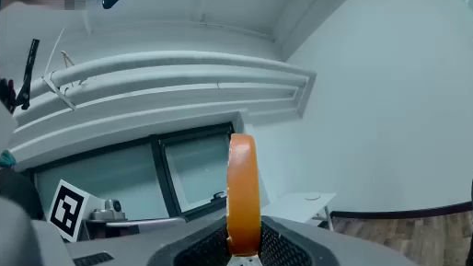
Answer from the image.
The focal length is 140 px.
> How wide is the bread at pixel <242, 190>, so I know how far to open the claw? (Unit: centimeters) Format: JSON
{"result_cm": 2.3}
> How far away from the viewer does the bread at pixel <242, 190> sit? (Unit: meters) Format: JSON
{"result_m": 0.096}
